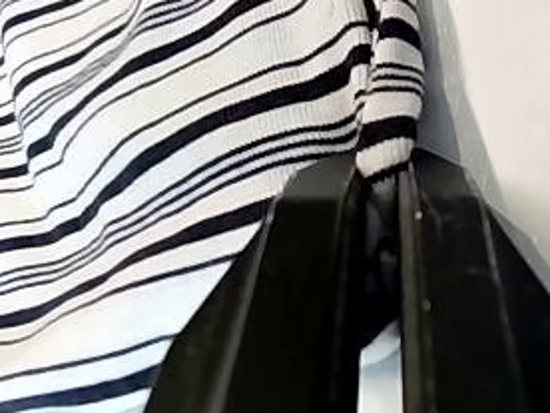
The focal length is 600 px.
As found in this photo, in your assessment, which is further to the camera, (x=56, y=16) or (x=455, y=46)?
(x=56, y=16)

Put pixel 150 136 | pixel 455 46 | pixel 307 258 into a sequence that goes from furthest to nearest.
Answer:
pixel 150 136
pixel 455 46
pixel 307 258

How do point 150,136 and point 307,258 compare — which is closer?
point 307,258

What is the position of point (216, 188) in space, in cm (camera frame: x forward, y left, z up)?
(12.2, 1.1, 0.4)

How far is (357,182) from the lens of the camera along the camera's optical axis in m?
0.089

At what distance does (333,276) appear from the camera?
0.068 m

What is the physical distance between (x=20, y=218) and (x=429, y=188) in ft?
0.423

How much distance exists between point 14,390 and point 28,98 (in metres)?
0.079

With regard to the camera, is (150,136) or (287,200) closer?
(287,200)

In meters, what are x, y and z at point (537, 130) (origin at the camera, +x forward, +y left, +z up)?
(0.088, -0.041, 0.012)

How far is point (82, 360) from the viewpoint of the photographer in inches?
5.47

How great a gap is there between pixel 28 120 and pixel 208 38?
0.074 meters

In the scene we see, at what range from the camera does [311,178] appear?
0.089 m

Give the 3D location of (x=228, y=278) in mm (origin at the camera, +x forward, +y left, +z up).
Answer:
(72, 5, -8)

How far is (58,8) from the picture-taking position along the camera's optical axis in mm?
191

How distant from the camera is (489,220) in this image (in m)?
0.074

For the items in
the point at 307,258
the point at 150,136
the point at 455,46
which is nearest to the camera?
the point at 307,258

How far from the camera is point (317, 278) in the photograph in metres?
0.068

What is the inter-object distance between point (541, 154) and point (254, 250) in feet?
0.154

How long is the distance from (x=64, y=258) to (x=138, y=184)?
0.031 m

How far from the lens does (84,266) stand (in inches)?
5.91

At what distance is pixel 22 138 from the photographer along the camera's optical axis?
0.187m

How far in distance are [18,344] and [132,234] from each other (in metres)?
0.043
